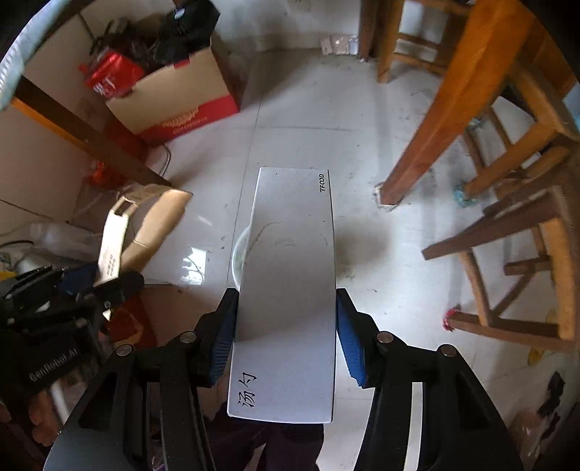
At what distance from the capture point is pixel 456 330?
1.485 feet

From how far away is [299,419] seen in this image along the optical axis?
0.265 ft

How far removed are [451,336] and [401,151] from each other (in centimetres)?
56.1

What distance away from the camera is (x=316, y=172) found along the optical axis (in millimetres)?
147

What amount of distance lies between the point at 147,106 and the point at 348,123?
0.624m

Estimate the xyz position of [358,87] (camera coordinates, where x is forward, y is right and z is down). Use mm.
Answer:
(629, 267, -544)

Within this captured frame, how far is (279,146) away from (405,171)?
0.379 m

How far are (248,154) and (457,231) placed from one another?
660mm

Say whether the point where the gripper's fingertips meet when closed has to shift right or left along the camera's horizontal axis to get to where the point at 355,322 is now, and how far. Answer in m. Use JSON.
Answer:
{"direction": "right", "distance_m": 0.030}

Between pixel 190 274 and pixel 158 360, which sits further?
pixel 190 274

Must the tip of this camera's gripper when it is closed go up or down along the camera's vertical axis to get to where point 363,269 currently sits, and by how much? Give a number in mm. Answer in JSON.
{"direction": "down", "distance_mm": 36}

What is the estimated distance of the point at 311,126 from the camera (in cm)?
61.8

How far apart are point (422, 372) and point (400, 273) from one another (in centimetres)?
51.6

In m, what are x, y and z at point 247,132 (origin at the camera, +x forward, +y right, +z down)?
(0.645, -0.114, -0.339)

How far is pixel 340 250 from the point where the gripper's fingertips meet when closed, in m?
0.437

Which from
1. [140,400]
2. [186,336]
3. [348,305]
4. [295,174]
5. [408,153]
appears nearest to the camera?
[140,400]

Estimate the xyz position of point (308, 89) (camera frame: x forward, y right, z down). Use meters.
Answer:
(0.651, 0.087, -0.526)

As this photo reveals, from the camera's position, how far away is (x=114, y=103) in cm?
42.3

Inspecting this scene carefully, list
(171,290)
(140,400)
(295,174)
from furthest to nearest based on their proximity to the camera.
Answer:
(171,290), (295,174), (140,400)

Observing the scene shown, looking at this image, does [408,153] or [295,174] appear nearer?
[295,174]

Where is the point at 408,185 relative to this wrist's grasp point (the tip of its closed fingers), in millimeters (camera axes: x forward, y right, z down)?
(284, 265, -152)

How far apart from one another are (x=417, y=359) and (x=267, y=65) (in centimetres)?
99.9

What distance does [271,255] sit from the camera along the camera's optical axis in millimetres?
120

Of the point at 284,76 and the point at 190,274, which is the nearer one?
the point at 190,274

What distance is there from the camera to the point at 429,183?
0.537m

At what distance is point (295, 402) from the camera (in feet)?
0.279

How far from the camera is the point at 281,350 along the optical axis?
0.319 feet
